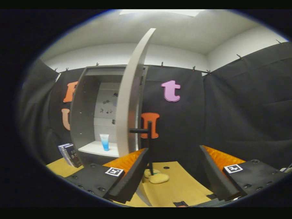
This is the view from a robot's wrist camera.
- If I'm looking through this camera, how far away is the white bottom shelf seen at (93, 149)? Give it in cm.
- 57.6cm.
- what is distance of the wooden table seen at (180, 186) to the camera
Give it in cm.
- 55.4cm.
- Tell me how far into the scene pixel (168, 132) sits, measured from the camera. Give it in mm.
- 1040mm.
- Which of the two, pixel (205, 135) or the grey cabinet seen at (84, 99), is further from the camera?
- Pixel (205, 135).
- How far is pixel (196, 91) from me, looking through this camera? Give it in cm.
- 108.2cm.
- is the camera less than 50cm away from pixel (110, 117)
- No.
